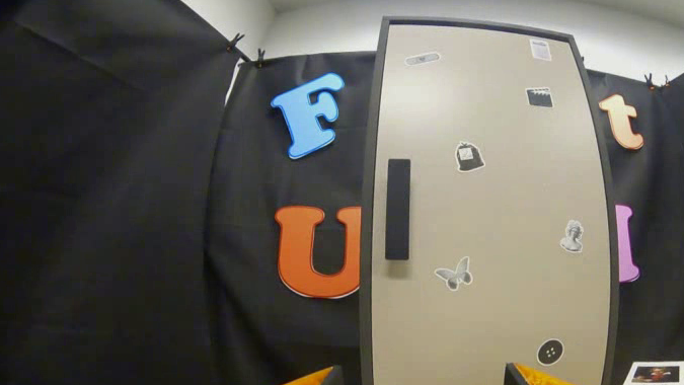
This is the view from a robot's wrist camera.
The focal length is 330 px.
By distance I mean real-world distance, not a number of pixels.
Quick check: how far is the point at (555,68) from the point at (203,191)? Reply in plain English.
Roughly 100.3 cm in a straight line.

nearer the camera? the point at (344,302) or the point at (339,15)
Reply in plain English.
The point at (344,302) is nearer.

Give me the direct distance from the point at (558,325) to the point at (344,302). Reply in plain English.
approx 56.9 cm

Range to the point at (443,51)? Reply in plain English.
It's about 50.6 cm away.

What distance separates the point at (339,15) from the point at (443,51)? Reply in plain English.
About 165.3 cm apart.

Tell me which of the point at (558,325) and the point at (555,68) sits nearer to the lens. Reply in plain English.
Pretty sure it's the point at (558,325).

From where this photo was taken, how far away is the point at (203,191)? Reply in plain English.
The depth is 98.2 cm.

